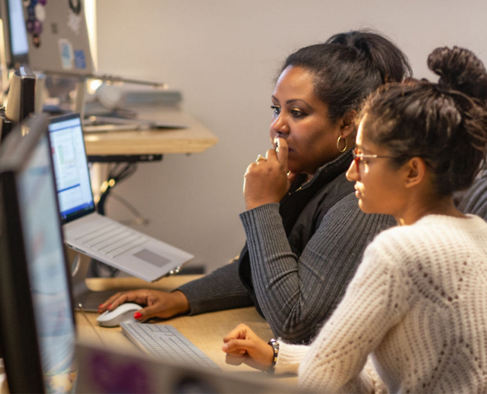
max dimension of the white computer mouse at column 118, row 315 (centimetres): 11
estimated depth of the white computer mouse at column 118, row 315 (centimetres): 237
